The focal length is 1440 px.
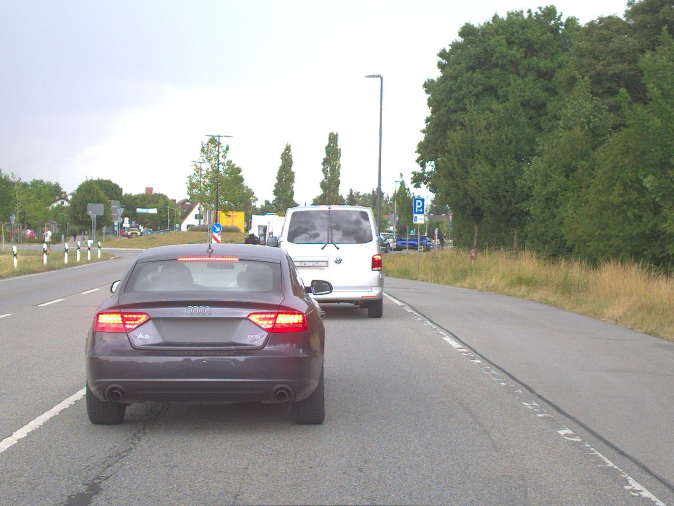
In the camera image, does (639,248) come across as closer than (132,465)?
No

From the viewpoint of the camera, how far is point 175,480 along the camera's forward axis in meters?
8.92

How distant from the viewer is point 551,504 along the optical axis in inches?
318

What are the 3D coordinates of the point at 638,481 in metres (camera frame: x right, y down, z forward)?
(1.85, 1.40, 8.90)

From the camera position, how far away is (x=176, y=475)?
358 inches

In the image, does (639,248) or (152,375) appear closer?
(152,375)

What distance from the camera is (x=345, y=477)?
8.96 m

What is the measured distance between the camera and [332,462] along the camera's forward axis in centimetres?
953

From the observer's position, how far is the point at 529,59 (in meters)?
77.3

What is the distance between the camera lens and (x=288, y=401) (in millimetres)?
10428

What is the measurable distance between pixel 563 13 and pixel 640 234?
42.1 m

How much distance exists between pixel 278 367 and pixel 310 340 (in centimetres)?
35

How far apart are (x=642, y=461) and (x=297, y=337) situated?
8.33 ft

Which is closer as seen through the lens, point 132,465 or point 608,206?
point 132,465

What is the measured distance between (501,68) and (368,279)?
56463mm

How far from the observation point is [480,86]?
7791 cm

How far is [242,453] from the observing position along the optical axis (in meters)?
9.85

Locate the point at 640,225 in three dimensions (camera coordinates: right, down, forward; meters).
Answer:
(8.30, -0.76, 39.63)

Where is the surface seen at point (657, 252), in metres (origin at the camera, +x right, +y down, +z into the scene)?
(8.60, 0.00, 38.76)

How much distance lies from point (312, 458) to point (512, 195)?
166ft

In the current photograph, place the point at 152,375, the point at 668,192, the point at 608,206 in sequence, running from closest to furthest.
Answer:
the point at 152,375 → the point at 668,192 → the point at 608,206

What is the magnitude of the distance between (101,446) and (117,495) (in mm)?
1948

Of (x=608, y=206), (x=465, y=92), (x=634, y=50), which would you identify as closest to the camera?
(x=608, y=206)
